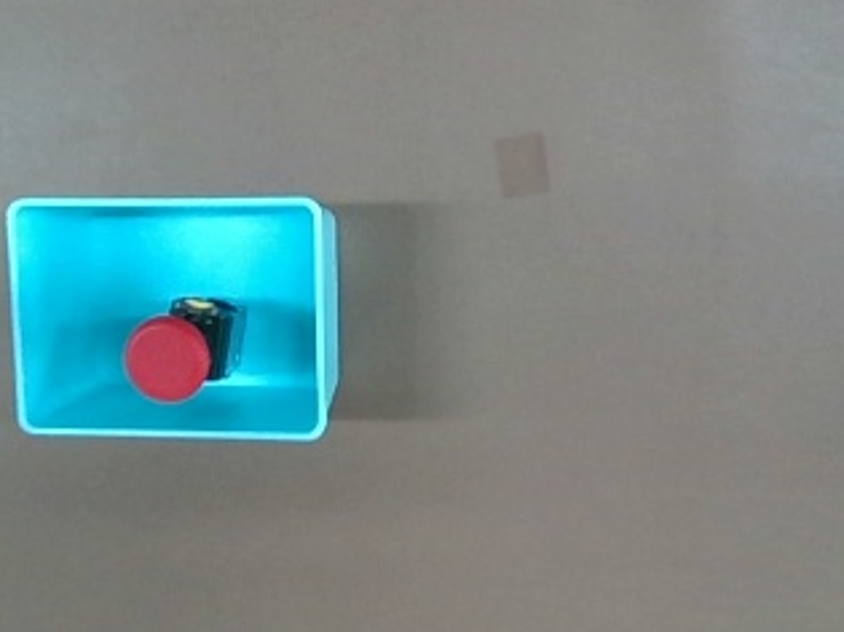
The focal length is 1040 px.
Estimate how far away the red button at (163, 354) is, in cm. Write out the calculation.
True size: about 3.8 cm
Endpoints: (137, 328), (197, 389)
Size in pixels = sqrt((197 - 137)^2 + (389 - 328)^2) = 86 px
Distance = focal length * true size / size in pixels = 1040 * 3.8 / 86 = 46.0 cm
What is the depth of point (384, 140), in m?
0.514
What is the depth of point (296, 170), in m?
0.520
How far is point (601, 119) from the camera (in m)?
0.503
